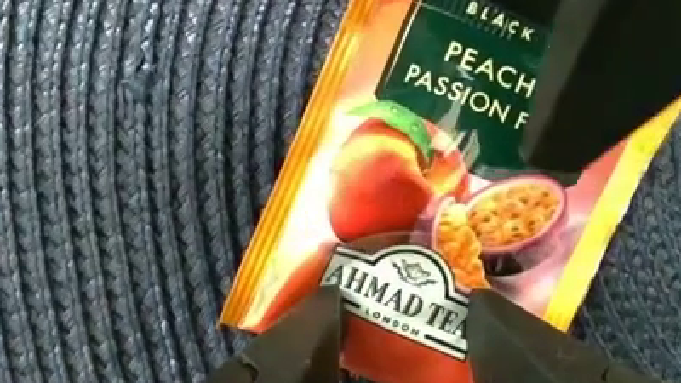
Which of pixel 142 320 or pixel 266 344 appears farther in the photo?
pixel 142 320

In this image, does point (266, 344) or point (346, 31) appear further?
point (346, 31)

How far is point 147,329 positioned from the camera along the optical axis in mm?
113

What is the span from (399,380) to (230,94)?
0.07 metres

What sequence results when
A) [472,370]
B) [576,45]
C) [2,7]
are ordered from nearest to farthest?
[576,45], [472,370], [2,7]

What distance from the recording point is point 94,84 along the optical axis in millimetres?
119

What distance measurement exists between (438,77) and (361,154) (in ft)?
0.07

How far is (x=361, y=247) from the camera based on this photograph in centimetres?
10.8

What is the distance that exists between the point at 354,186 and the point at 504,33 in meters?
0.04

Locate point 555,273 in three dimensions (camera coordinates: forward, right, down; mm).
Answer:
(106, 43, 16)

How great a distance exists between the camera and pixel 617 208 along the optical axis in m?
0.11

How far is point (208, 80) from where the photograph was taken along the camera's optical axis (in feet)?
0.41

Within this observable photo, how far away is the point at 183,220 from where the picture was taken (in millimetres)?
119

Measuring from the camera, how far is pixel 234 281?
0.12m

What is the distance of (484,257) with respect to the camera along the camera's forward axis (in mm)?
107

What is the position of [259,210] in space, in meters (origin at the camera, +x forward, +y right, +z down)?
(0.122, -0.018, 0.004)

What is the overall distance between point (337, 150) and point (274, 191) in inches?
0.60

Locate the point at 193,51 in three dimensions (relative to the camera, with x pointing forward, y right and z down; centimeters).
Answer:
(12.4, -3.2, -3.0)

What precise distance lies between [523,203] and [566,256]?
1.4 centimetres

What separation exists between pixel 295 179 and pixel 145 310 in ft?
0.13

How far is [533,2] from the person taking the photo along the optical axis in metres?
0.10

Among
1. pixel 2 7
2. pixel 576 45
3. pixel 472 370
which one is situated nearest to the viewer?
pixel 576 45

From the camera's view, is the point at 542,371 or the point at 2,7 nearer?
the point at 542,371
